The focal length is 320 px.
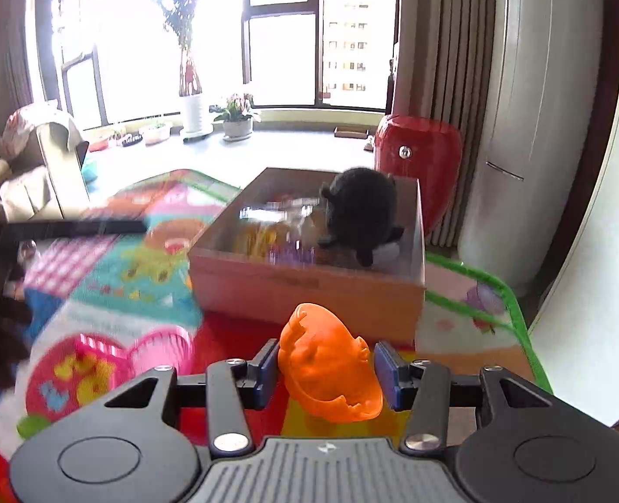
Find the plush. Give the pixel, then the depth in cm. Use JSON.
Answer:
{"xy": [362, 212], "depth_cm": 30.0}

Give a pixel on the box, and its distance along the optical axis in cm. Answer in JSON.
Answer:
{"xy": [306, 281], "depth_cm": 24.4}

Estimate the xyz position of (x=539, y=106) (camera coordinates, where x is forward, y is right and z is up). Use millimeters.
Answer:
(643, 604, 403)

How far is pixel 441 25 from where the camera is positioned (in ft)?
2.65

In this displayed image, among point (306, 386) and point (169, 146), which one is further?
point (169, 146)

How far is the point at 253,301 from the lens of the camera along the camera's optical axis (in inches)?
10.69

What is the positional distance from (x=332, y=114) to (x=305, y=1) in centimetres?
112.4

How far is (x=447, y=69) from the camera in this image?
2.915 ft

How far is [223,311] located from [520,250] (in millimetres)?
983

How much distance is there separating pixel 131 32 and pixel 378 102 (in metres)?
2.73

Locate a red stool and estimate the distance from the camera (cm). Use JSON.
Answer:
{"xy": [419, 160], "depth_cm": 79.9}

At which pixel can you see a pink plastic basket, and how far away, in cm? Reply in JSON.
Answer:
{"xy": [157, 351], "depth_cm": 25.5}

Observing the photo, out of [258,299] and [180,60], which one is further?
[180,60]

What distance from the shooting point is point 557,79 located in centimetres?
57.7

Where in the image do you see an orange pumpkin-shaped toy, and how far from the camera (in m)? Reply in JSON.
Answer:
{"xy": [327, 364], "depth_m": 0.115}

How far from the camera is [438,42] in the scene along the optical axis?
84.9cm

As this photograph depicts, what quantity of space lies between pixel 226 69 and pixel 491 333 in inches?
126.86

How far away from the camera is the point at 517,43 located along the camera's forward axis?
61.5 cm

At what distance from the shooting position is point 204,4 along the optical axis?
230.8 cm

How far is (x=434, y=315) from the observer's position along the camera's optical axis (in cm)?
28.4

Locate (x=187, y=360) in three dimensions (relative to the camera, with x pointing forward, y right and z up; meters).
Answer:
(0.239, -0.099, -0.086)

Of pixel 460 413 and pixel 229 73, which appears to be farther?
pixel 229 73
